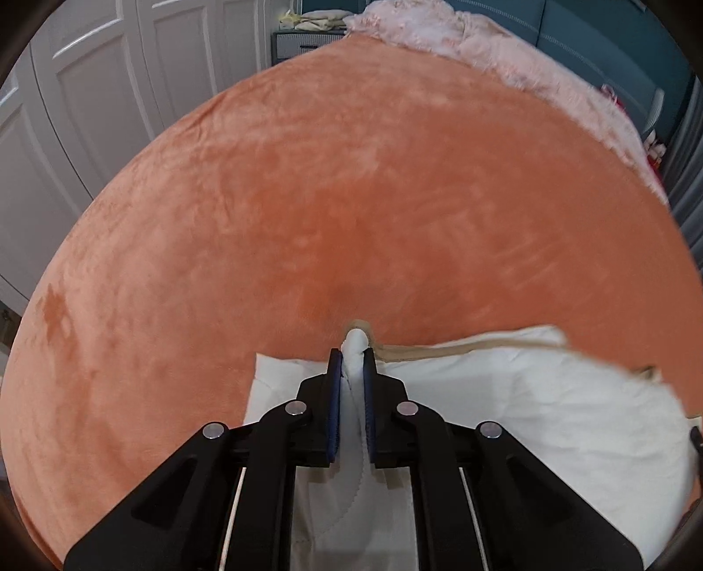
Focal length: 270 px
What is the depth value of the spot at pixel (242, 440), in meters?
Approximately 0.062 m.
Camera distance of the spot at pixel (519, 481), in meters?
Approximately 0.042 m.
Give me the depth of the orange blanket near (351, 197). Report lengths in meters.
Approximately 0.230 m.
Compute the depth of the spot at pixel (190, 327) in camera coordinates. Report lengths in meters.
Approximately 0.155 m.
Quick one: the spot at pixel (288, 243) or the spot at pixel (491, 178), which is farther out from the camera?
The spot at pixel (491, 178).
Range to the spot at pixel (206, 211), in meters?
Approximately 0.205 m.
